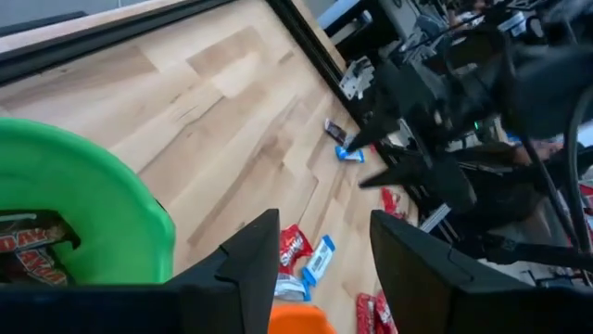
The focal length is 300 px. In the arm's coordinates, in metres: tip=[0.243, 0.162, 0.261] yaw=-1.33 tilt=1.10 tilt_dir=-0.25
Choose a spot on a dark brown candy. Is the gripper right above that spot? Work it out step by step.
Dark brown candy: pixel (33, 228)
Going straight down, the gripper lands at: (114, 304)
Error right in the picture ≈ -0.080 m
Error up in the picture ≈ 0.038 m
Picture right, in the arm's axes = (cos(yaw), sin(yaw)) = (cos(-1.33), sin(-1.33)) = (0.238, -0.971)
Picture up, in the arm's axes = (-sin(yaw), cos(yaw)) = (0.971, 0.238)
Move = error right × picture right + error up × picture up = -0.080 × (0.238, -0.971) + 0.038 × (0.971, 0.238) = (0.018, 0.087) m
Target = tip + move = (0.243, 0.162) + (0.018, 0.087) = (0.261, 0.249) m
Length of the move = √(0.018² + 0.087²) = 0.089 m
Lined up (within 0.02 m)? 0.089 ≥ 0.02, so no
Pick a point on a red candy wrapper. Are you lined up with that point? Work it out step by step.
Red candy wrapper: pixel (295, 246)
Going straight down, the gripper lands at: (114, 304)
Error right in the picture ≈ 0.216 m
Error up in the picture ≈ 0.100 m
Picture right, in the arm's axes = (cos(yaw), sin(yaw)) = (cos(-1.33), sin(-1.33)) = (0.238, -0.971)
Picture up, in the arm's axes = (-sin(yaw), cos(yaw)) = (0.971, 0.238)
Move = error right × picture right + error up × picture up = 0.216 × (0.238, -0.971) + 0.100 × (0.971, 0.238) = (0.149, -0.186) m
Target = tip + move = (0.243, 0.162) + (0.149, -0.186) = (0.392, -0.024) m
Length of the move = √(0.149² + (-0.186)²) = 0.238 m
Lined up (within 0.02 m)? 0.238 ≥ 0.02, so no
